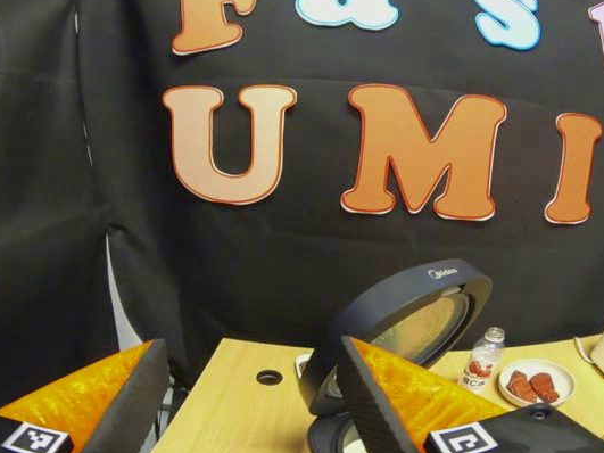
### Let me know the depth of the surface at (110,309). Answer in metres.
about 0.915m

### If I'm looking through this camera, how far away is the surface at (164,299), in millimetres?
about 1007mm

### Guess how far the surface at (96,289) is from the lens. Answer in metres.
about 0.847m

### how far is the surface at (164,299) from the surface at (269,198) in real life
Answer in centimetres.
about 50.0cm

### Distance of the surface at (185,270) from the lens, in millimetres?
about 974mm

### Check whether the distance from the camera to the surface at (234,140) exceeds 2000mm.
no

